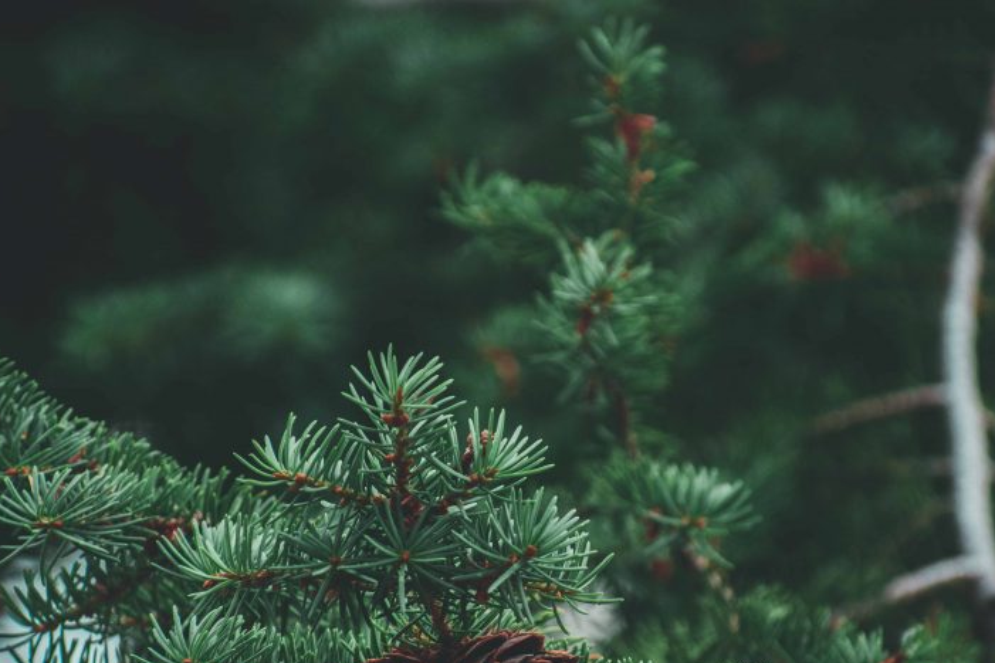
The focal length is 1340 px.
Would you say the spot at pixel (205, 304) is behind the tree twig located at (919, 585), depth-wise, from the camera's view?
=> yes
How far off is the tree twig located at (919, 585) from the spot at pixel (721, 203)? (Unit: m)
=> 0.276
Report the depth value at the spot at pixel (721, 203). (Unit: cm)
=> 76.1
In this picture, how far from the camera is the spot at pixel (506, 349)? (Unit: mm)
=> 677
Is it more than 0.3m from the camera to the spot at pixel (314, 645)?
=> yes
